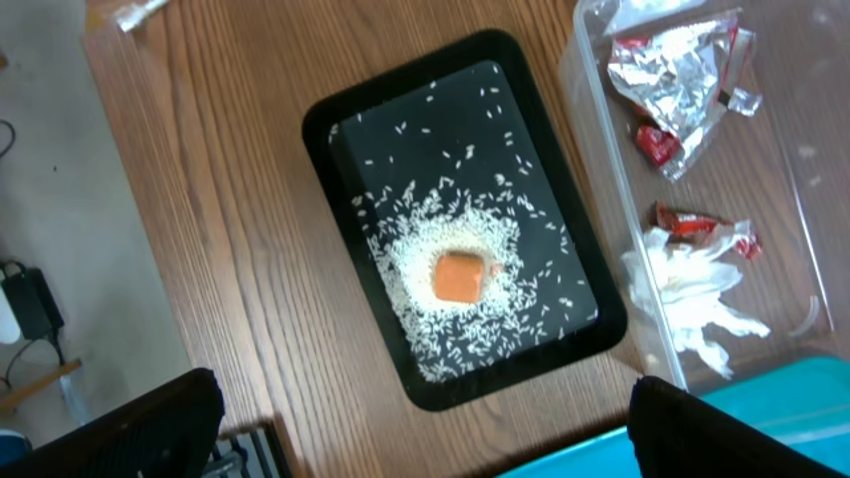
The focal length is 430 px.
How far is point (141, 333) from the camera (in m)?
1.27
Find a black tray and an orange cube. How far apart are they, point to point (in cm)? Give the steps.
Black tray: pixel (488, 47), depth ≈ 36.6 cm
Orange cube: pixel (458, 274), depth ≈ 35.6 cm
Gap across the image ≈ 19.4 cm
Depth gap = 36.6 - 35.6 = 1.0 cm
Distance = √(gap across the image² + depth gap²) = √(19.4² + 1.0²) = 19.4 cm
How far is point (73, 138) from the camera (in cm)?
126.4
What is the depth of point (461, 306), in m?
0.38
